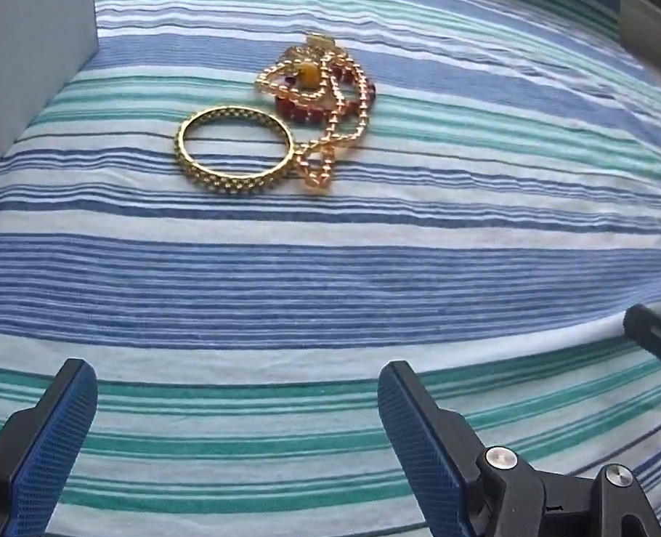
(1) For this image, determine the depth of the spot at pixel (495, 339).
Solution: about 0.20 meters
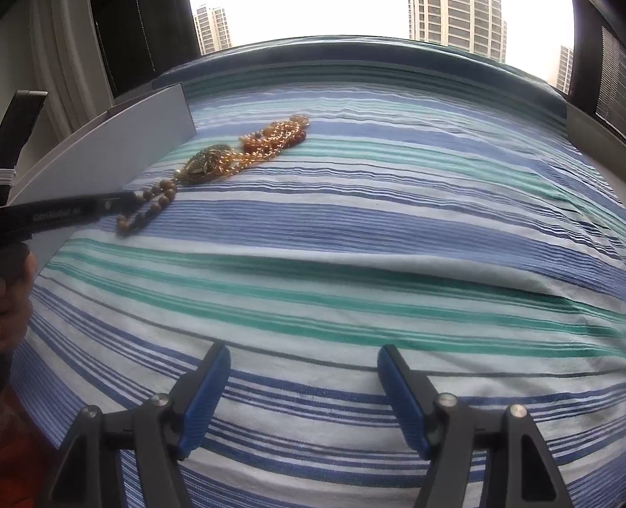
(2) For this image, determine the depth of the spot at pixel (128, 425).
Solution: about 0.05 meters
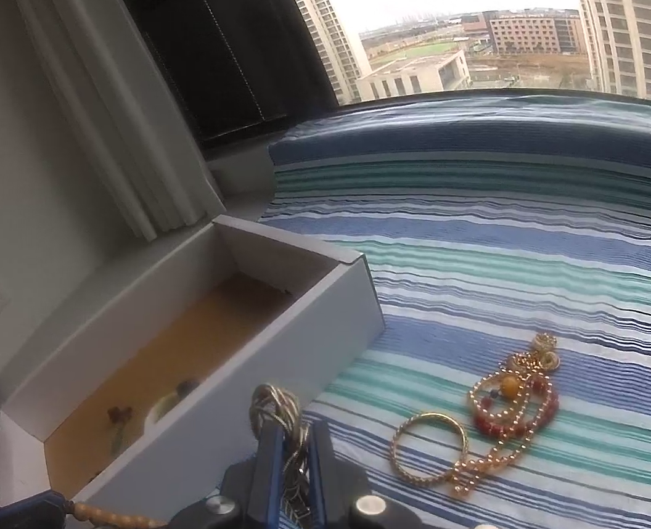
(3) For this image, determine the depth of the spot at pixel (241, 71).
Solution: about 0.81 meters
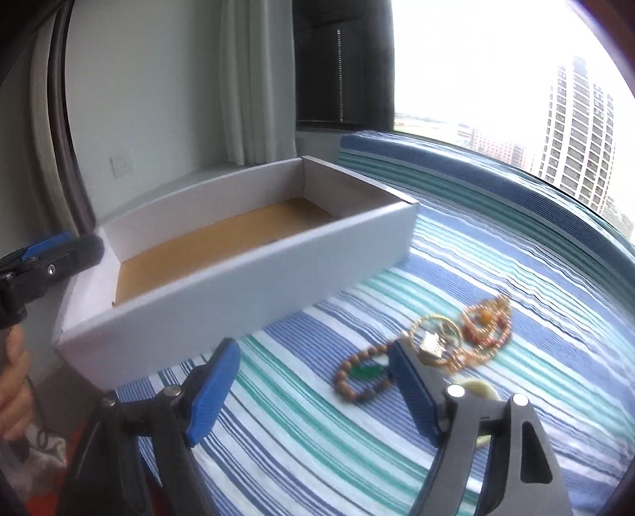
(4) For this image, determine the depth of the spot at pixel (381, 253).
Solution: about 0.31 meters
